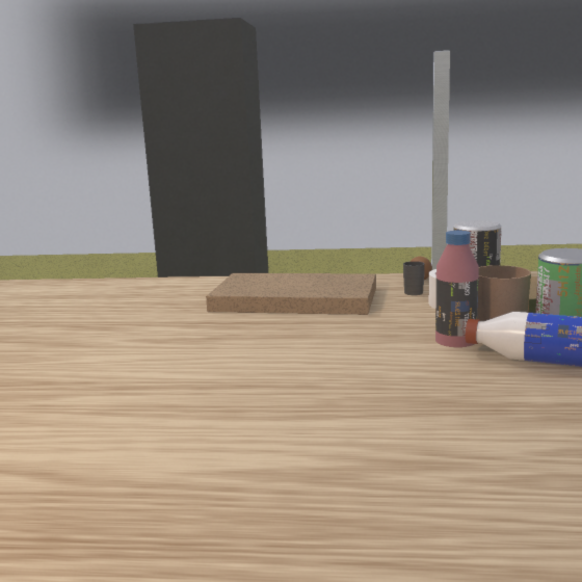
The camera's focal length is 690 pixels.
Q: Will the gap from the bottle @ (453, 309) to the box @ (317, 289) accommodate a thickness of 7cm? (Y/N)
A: Y
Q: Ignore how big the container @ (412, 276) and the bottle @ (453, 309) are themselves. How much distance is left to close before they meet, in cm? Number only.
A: 19
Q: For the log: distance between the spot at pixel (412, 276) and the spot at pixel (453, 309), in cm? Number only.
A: 25
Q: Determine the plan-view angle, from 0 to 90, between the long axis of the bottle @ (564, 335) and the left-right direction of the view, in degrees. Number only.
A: 25
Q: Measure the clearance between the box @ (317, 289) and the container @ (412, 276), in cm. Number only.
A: 5
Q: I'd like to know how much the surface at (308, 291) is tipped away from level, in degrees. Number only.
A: 0
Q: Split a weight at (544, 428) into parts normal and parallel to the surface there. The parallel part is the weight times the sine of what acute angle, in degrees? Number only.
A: 0
